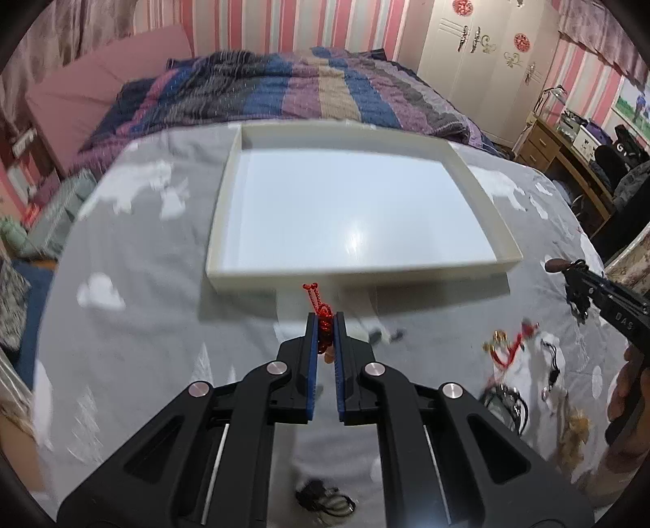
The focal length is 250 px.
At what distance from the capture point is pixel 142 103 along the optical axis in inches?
35.14

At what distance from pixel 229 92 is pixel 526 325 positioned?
1.371 metres

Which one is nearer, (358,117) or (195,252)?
(195,252)

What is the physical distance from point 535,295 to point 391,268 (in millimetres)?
233

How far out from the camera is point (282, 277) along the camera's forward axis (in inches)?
7.45

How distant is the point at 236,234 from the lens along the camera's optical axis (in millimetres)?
238

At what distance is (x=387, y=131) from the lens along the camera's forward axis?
0.336 m

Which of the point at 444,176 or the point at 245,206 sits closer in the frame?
the point at 245,206

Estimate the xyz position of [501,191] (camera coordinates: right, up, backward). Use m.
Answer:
(0.316, 0.122, -0.357)

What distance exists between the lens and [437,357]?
19.2 cm

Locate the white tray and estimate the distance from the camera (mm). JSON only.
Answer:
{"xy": [228, 191], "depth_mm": 247}

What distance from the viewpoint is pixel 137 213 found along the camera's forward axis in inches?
9.38

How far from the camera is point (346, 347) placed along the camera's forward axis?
0.084 meters

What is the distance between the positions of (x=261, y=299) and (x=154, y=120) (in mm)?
1170

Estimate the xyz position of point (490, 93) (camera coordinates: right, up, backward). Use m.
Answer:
(1.683, 1.685, -1.709)

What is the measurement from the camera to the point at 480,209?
0.296m

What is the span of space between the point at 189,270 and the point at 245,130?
0.705 feet

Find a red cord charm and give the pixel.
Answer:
(323, 315)

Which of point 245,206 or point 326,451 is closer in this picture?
point 326,451
